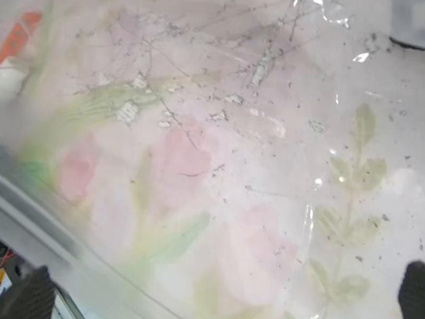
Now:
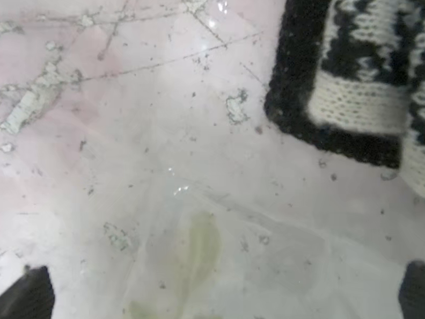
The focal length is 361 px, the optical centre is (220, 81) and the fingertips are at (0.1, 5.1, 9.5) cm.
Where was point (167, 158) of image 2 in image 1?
[336, 81]
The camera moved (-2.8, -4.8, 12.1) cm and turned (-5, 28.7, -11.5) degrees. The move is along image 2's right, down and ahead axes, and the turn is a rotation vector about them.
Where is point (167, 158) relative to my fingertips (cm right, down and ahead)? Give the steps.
Match in image 1: (336, 81)
Lens distortion: small
Corrected for the turn = (336, 81) rotated by (5, -28.7, 11.5) degrees = (153, 54)
Parallax in y = 54 − 158 = -104 px
Pixels from centre = 54 − 81 = -27 px
Depth = (focal length × move down − pixels from centre × move ahead) / parallax = (361 × (-4.8) − (-27) × 12.1) / (-104) = (-1732.8 − (-326.7)) / (-104) = -1406.1 / (-104) = 13.5 cm
Right of the camera ≈ -2.0 cm
Down from the camera ≈ 2.7 cm
Offset = (right, down, depth) − fingertips = (-2.0, 2.7, 13.5) − (0.1, 5.1, 9.5) = (-2.1, -2.4, 4.0) cm
Between the fingers? no
